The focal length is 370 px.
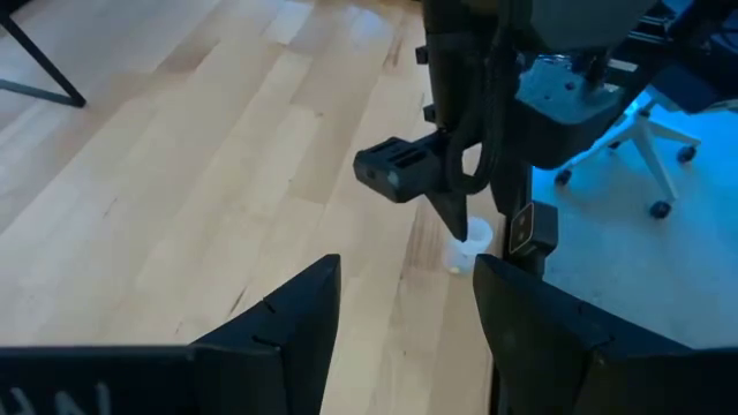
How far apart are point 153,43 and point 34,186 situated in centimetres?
25.3

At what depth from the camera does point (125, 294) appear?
33.3 cm

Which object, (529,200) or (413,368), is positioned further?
(529,200)

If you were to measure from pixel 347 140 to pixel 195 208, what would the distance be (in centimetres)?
18.7

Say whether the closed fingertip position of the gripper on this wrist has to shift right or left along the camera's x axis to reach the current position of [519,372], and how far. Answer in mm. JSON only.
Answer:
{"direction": "right", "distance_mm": 20}

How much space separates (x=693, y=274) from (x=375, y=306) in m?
1.445

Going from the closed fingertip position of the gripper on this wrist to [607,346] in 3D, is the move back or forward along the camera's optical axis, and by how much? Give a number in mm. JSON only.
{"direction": "back", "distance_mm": 53}

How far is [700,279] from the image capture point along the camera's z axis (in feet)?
4.149

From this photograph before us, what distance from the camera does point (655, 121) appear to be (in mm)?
1463

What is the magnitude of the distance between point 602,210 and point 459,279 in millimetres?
1275

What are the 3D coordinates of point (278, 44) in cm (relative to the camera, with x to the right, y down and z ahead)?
(-13.6, -24.2, 53.8)

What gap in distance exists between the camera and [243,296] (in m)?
0.341

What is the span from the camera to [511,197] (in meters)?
0.307

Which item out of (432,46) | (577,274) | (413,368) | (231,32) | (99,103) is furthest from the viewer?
(577,274)

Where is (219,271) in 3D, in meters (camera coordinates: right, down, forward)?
(-0.144, 0.057, 0.351)

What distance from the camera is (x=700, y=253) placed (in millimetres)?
1321

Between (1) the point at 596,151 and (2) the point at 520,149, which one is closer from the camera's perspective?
(2) the point at 520,149

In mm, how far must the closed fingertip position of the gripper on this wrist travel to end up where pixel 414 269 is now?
264

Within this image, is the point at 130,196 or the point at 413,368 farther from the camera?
the point at 130,196

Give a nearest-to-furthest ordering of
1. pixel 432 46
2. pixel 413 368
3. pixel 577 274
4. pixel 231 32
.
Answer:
pixel 432 46, pixel 413 368, pixel 231 32, pixel 577 274

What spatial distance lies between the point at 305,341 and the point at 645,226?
5.381ft

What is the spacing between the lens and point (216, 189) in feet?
1.311

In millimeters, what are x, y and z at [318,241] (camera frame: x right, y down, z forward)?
(-54, 31, 377)

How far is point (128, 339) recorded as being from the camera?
31.4 cm

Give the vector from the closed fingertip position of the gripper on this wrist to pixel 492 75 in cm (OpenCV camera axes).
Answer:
(5.8, -9.6, 10.0)

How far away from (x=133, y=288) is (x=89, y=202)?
0.381ft

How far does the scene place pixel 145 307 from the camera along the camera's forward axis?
329 millimetres
